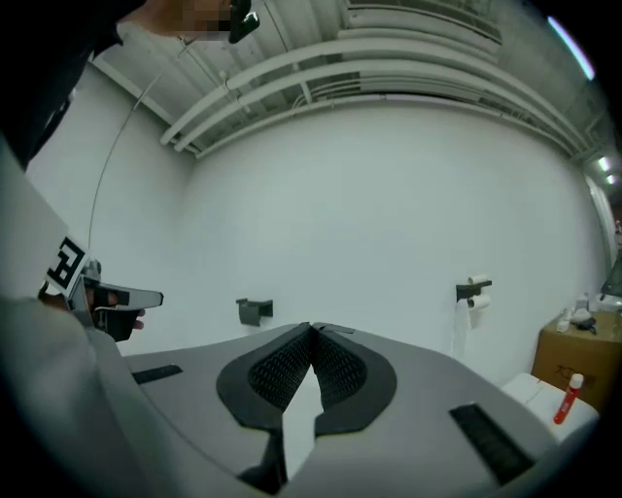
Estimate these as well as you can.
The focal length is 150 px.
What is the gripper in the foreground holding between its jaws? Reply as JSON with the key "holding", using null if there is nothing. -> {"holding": null}
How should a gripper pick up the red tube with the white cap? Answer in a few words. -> Grip gently around its red body
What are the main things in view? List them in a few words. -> Gripper jaws, wall holders, white rolls, cardboard box, red tube, ceiling pipes
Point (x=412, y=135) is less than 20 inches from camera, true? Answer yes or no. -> No
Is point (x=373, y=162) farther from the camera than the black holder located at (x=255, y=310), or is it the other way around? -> point (x=373, y=162)
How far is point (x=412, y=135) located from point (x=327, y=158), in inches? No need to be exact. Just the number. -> 25
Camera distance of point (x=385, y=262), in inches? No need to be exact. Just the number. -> 26
